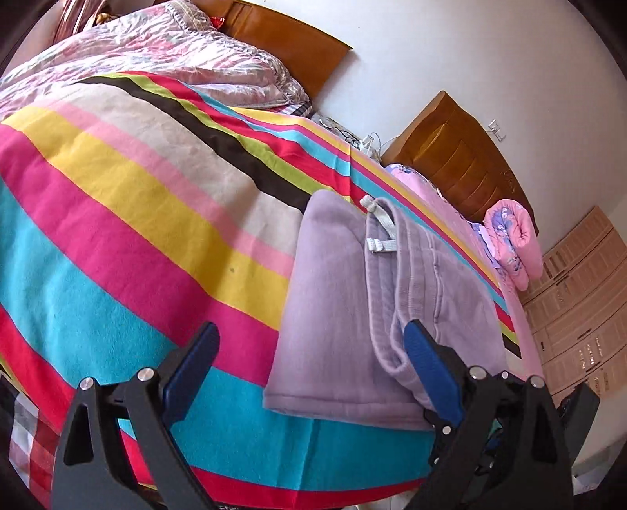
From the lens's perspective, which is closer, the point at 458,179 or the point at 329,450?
the point at 329,450

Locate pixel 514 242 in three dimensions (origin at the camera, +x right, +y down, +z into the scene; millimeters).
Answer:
(1379, -110, 1223)

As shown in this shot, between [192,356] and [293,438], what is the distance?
9.5 cm

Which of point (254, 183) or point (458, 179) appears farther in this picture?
point (458, 179)

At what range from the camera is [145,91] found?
195 millimetres

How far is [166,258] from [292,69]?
1557 millimetres

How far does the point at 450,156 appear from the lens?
1.339 meters

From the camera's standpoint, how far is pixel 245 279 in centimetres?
17.6

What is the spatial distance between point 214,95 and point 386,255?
788 mm

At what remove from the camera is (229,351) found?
0.455ft

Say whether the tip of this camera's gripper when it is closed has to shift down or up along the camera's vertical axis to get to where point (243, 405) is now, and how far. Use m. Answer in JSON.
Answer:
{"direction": "down", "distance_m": 0.054}

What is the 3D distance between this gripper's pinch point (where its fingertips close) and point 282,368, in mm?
35

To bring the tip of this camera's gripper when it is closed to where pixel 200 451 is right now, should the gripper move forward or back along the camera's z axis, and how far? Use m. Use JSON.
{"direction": "back", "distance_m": 0.040}

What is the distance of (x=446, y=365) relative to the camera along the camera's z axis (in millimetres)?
75

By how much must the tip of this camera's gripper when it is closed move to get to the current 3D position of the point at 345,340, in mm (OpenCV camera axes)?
(22, 19, 21)

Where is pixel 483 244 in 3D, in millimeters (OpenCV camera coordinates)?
(1229, -99, 1424)

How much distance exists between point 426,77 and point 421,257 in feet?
5.309

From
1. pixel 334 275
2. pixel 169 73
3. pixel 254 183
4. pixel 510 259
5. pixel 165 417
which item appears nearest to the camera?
pixel 165 417

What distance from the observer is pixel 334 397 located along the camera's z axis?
0.127 m

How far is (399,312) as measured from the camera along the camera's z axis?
6.42 inches

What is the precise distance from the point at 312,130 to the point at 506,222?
5.446 feet

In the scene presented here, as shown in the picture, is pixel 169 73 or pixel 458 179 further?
pixel 458 179

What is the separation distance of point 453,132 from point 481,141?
276 millimetres

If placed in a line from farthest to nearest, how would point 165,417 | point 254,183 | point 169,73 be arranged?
point 169,73
point 254,183
point 165,417

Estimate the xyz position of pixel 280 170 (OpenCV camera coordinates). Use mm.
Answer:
(-39, -106, 278)

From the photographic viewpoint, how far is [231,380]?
0.129 metres

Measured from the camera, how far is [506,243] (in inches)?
50.79
